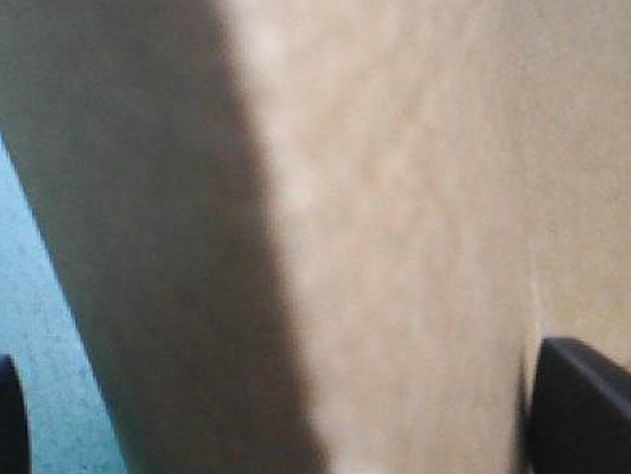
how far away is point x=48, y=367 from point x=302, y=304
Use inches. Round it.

14

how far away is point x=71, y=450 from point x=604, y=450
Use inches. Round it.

13

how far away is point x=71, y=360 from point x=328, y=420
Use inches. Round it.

14

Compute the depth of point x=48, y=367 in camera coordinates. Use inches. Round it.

16

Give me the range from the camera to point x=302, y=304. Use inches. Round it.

3

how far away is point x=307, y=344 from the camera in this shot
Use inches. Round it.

3

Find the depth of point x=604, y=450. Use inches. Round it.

4

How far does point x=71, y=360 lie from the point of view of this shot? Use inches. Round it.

16

